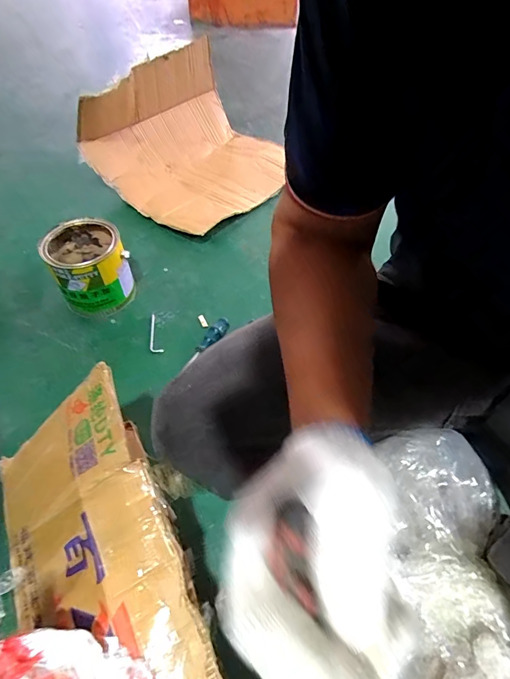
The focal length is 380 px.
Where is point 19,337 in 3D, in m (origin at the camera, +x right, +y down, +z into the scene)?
(-0.508, -0.004, 0.827)

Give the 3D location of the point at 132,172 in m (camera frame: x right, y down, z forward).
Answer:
(-0.355, -0.486, 1.112)

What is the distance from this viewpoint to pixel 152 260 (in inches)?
38.36

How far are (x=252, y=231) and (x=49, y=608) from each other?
871mm

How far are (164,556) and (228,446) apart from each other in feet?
0.470

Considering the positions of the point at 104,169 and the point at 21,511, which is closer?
the point at 21,511

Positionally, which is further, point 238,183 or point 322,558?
point 238,183

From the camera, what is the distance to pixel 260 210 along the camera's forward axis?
1088 mm

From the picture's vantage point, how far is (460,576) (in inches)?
10.83

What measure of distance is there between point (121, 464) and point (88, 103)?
0.874 metres

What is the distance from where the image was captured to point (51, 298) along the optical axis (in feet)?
2.877

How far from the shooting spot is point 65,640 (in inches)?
15.01

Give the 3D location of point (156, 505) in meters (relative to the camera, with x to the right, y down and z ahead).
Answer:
(-0.115, 0.195, 0.448)

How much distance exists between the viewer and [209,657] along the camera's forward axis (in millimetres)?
395

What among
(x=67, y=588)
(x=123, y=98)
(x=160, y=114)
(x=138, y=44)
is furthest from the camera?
(x=138, y=44)

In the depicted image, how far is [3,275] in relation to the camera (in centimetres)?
94.2

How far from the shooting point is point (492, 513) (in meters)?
0.312

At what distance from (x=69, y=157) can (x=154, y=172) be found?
0.232m

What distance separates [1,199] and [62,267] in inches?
21.65

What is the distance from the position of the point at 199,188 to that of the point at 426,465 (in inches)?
41.33

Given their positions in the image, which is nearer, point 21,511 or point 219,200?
point 21,511

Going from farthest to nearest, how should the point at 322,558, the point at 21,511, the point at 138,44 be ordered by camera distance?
the point at 138,44 > the point at 21,511 > the point at 322,558

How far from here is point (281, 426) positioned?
416 millimetres
